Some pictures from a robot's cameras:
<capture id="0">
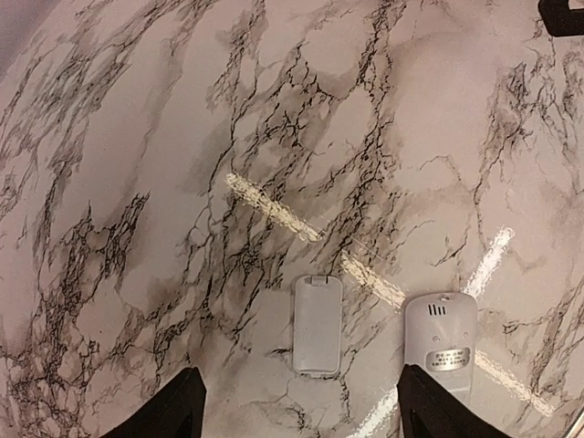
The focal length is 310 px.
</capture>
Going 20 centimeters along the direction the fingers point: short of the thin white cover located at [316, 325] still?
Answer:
Nope
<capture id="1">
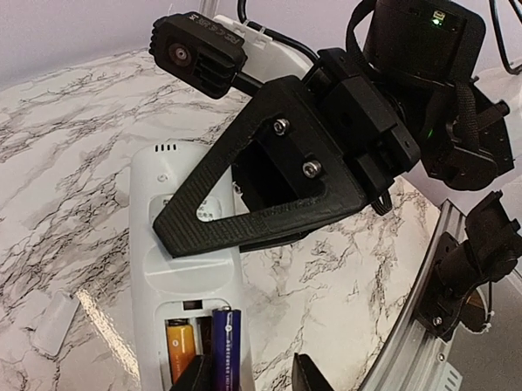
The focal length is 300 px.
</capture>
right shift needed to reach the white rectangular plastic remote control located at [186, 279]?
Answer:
Nope
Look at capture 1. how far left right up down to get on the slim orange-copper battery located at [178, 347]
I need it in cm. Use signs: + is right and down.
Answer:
-2.5, -0.6
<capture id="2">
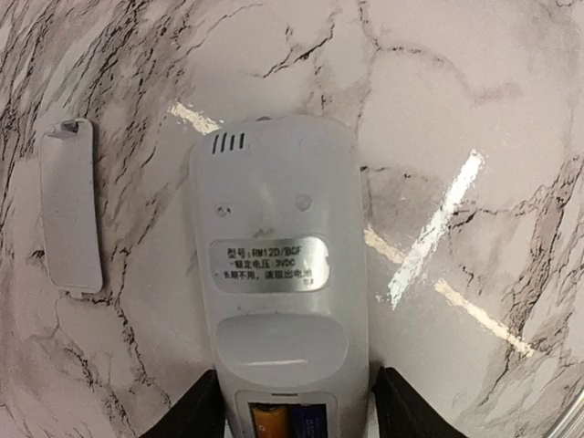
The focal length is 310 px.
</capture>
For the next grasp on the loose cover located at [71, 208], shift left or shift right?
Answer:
left
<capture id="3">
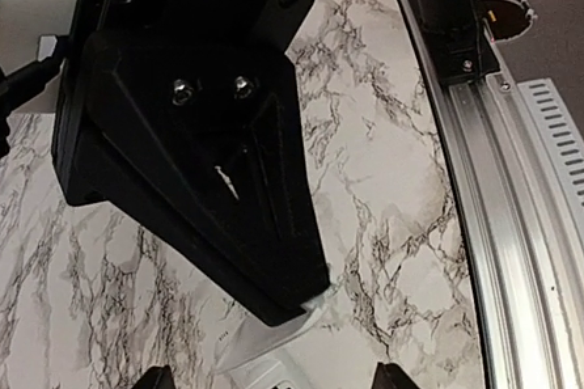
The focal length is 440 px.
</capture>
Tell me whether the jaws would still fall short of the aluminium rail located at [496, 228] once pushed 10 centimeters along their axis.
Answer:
Yep
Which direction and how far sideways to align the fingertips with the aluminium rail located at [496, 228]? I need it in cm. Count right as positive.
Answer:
+17.9
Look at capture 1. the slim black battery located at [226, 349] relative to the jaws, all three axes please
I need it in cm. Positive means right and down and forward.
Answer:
-0.8, -1.0, +0.1
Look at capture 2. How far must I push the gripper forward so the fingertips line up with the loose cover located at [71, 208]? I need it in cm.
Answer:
2.0
